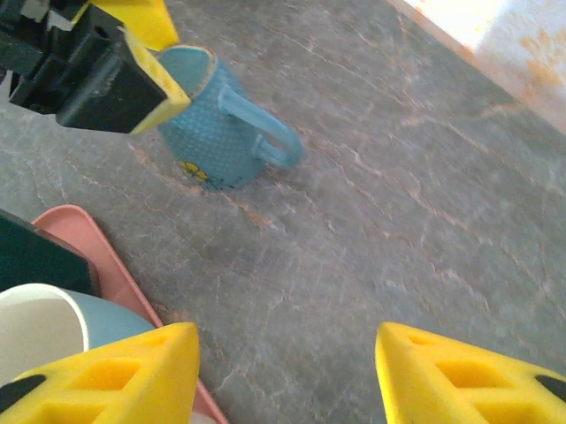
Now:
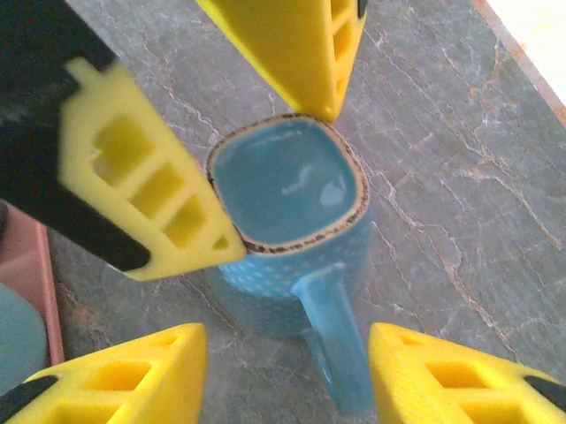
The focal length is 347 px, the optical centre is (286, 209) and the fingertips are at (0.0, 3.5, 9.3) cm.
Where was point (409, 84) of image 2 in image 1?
[344, 72]
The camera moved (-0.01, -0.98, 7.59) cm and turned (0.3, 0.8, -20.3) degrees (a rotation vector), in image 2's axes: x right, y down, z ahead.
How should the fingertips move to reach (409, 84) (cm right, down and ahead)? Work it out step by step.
In image 1: (344, 72)
Lens distortion: small
Without the rotation = (344, 72) rotated by (-0.3, -0.8, 20.3) degrees = (382, 102)
Shift in x = 382 - 409 = -27 px
Pixels from centre = 382 - 286 = 96 px
Depth = (focal length × move right - pixels from centre × move ahead) / shift = (347 × (-0.01) - 96 × 7.59) / (-27) = (-3.47 - 728.64) / (-27) = -732.11 / (-27) = 27.1 cm
Right of the camera = (x - centre x) × depth / focal length = (409 - 286) × 27.1 / 347 = 9.6 cm
Down from the camera = (y - centre y) × depth / focal length = (84 - 209) × 27.1 / 347 = -9.8 cm
Offset = (right, down, depth) - fingertips = (9.6, -9.8, 27.1) - (0.0, 3.5, 9.3) = (9.6, -13.3, 17.8) cm
Between the fingers? no
